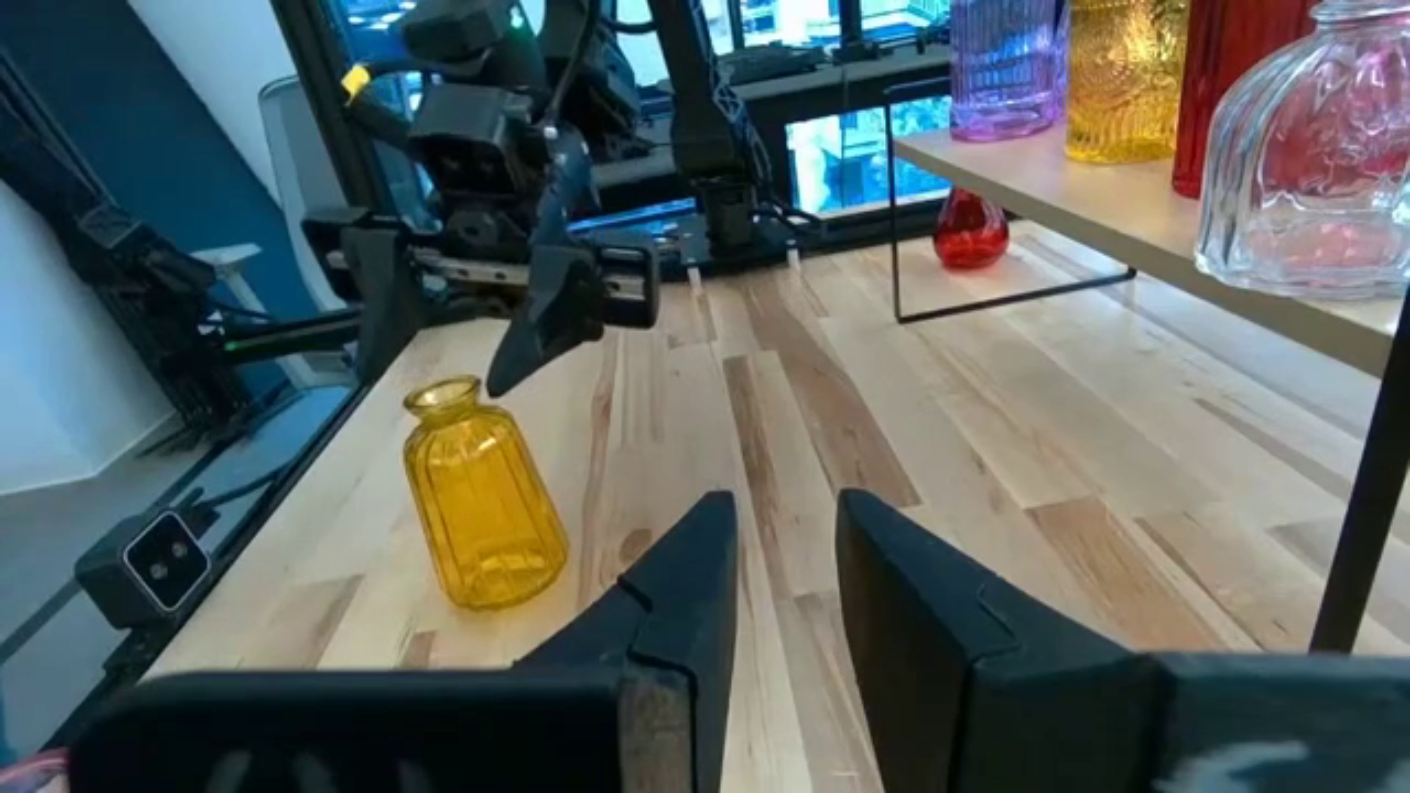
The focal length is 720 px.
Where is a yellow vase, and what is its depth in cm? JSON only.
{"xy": [496, 538], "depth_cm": 35.6}
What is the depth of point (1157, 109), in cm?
34.2
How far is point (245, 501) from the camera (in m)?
0.49
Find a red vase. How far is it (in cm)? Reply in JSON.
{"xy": [972, 227], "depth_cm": 66.0}
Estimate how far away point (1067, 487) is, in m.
0.37
